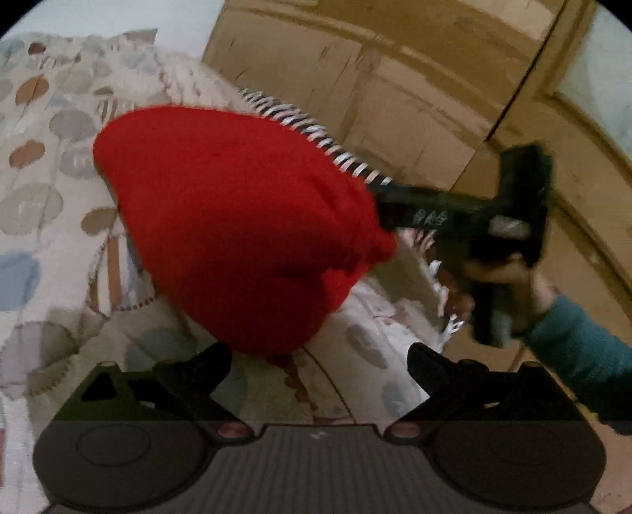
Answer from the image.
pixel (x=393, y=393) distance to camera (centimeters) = 18.4
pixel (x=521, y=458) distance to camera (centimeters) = 4.0
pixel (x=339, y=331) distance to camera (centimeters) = 20.0
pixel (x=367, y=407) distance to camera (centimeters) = 16.7
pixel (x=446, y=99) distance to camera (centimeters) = 62.3
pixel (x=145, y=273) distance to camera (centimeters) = 18.4
